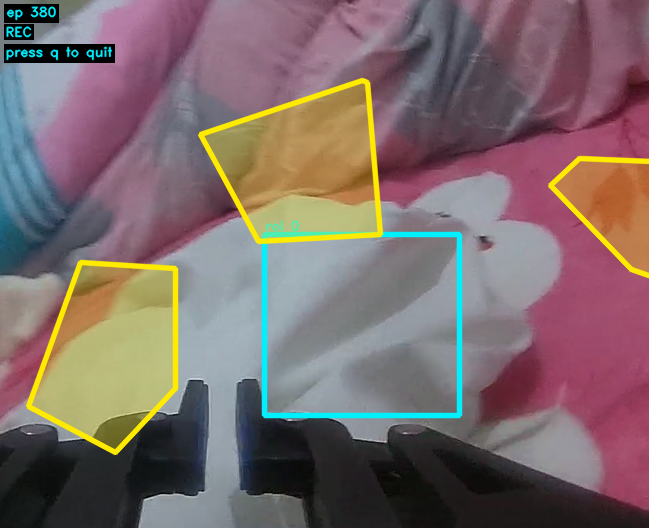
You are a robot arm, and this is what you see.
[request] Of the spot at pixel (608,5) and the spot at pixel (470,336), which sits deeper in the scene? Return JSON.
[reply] {"estimate": "spot at pixel (608,5)"}
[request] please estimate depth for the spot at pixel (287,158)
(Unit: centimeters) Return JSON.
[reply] {"estimate_cm": 56.1}
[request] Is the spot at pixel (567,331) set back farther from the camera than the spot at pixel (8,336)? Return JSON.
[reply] {"estimate": false}
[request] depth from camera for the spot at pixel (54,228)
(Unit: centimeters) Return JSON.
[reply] {"estimate_cm": 63.8}
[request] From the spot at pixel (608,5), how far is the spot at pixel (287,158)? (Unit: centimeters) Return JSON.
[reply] {"estimate_cm": 36.5}
